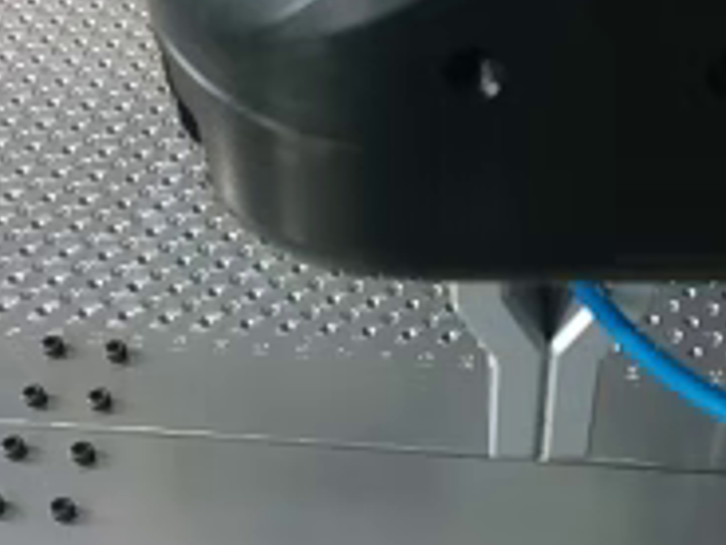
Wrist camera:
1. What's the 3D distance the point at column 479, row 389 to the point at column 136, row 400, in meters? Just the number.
0.16
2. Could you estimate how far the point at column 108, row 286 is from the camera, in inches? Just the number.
24
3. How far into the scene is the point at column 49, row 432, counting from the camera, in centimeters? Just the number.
55
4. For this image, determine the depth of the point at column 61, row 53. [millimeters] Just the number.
756
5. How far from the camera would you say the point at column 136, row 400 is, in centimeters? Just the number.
56
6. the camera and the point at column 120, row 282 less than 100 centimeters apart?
yes
